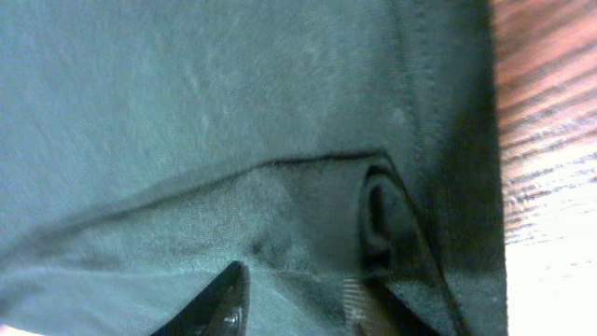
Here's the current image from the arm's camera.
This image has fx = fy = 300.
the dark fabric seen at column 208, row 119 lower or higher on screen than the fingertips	higher
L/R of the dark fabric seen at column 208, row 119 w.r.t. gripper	left
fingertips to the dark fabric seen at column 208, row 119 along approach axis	2.6 centimetres
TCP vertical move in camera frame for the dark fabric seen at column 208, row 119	up
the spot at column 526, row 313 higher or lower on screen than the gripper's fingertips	lower
